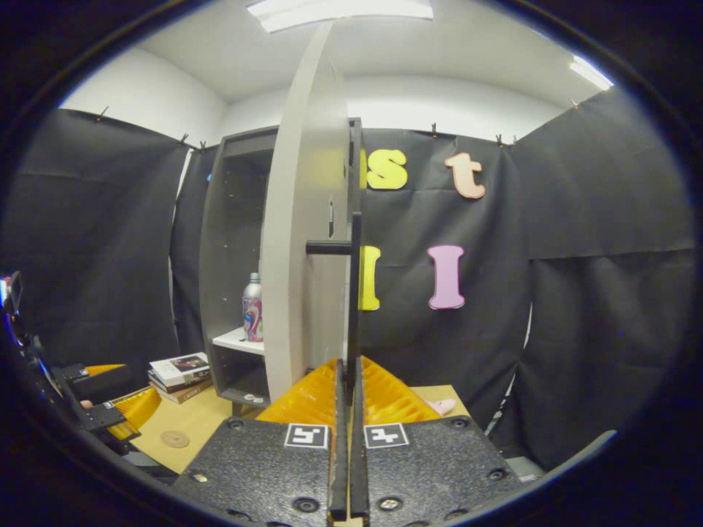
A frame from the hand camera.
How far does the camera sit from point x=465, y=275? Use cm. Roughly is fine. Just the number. 69
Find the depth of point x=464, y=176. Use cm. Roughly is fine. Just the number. 71
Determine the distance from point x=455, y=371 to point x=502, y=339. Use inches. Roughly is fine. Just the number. 8
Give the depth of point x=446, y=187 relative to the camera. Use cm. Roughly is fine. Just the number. 72
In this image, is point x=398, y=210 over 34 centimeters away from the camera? yep
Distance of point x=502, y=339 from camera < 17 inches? nope
